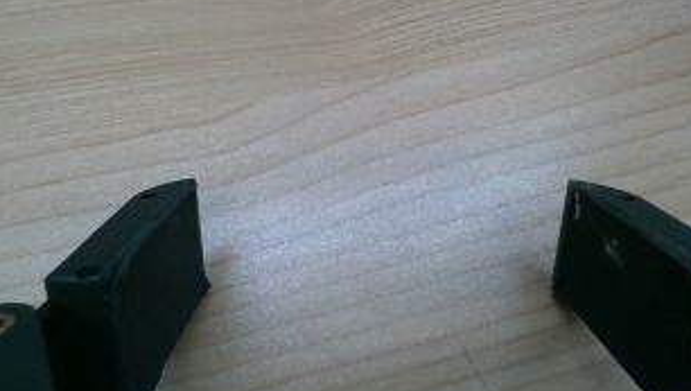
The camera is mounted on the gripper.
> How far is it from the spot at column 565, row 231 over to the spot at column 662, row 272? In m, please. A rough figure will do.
It comes to 0.02 m.
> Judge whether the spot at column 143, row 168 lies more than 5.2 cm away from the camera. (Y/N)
Y.
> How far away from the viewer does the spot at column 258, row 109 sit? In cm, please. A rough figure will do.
That's 12 cm.
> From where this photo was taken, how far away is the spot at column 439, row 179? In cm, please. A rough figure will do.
Around 12 cm.
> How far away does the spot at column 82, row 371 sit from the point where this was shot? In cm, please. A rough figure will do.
The camera is 7 cm from the spot at column 82, row 371.
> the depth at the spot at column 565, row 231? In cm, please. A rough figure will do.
I'd say 9 cm.
